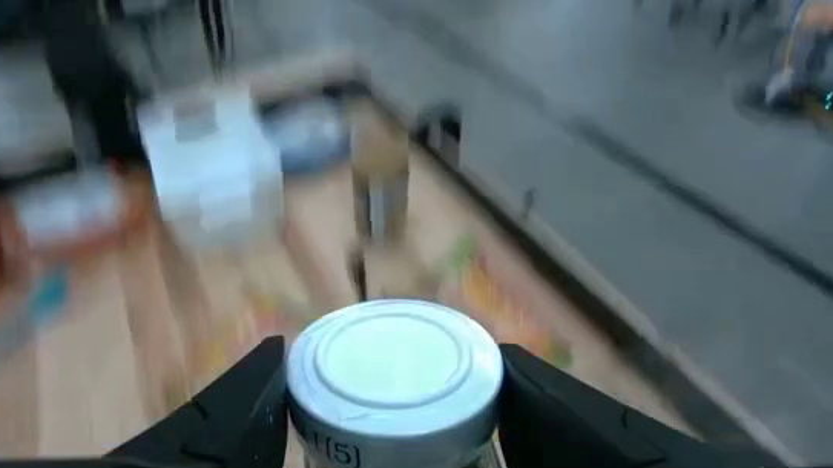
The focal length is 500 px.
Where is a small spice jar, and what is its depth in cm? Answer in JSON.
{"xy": [396, 365], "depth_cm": 9.7}
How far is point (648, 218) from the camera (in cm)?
178.0
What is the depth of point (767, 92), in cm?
222.4
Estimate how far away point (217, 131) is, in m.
0.612
